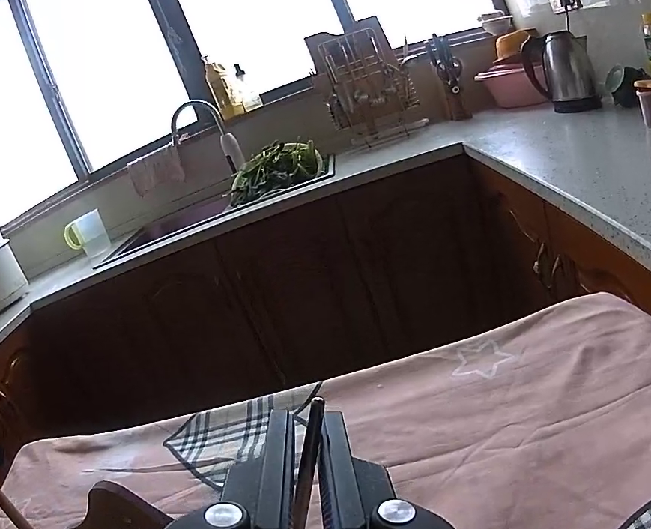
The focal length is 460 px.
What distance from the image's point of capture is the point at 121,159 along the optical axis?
186.1 centimetres

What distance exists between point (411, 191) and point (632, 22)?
0.782 meters

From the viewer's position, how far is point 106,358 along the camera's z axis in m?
1.387

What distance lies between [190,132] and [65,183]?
763 mm

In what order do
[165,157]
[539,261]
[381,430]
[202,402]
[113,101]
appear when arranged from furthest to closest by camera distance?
[113,101] → [165,157] → [202,402] → [539,261] → [381,430]

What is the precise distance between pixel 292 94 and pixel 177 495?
163.0 centimetres

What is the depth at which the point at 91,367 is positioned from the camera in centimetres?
140.2

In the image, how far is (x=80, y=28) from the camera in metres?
1.679

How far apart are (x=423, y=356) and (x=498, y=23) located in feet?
5.218

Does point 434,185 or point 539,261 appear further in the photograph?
point 434,185

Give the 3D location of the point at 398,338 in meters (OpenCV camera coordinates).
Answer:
(0.218, 0.215, 1.339)

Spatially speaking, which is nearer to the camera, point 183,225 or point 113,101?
point 183,225

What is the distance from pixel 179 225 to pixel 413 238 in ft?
2.628

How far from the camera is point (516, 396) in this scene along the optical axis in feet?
1.186

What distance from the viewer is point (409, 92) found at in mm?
1430

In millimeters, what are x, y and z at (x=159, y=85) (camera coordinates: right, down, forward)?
(-699, -783, 1793)

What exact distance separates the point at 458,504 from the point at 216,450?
25.3cm

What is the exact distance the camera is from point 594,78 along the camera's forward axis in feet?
3.413

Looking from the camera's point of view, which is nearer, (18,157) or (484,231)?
(484,231)

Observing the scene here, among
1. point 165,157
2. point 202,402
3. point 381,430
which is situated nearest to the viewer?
point 381,430

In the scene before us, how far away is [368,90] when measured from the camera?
142.7 cm

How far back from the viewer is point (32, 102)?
1780 mm

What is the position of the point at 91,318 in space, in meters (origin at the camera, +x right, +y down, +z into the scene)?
(-0.745, 0.163, 1.329)
